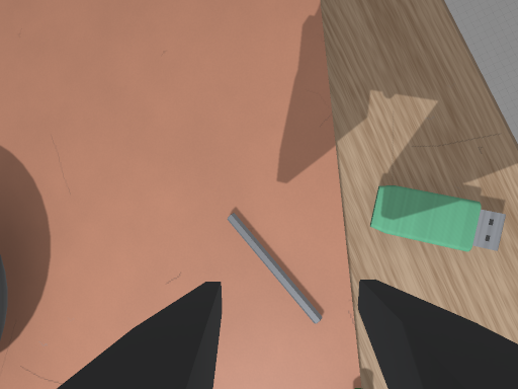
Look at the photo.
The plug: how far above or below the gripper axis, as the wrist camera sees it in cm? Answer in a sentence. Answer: In the wrist camera image, the vertical offset of the plug from the gripper's pointing line is 1.5 cm up.
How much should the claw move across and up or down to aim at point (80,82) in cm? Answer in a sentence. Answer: To aim the arm at point (80,82), jog it 10.2 cm left and 6.9 cm up.
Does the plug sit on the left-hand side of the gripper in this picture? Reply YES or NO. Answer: NO.
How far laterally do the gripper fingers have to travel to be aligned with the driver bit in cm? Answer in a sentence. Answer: Centering the tool tip on the driver bit calls for a sideways translation of 0.3 cm left.
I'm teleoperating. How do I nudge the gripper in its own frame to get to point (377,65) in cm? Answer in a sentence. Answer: To touch point (377,65), the robot must shift its gripper 4.1 cm right, 7.4 cm up and 5.8 cm forward.
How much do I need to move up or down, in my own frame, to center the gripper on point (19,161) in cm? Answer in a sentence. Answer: The up/down move of the end effector in its own frame that lines it up with point (19,161) is 2.8 cm up.
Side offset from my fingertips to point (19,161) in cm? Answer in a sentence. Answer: I need to move sideways to line up with point (19,161), and the move is 13.9 cm left.
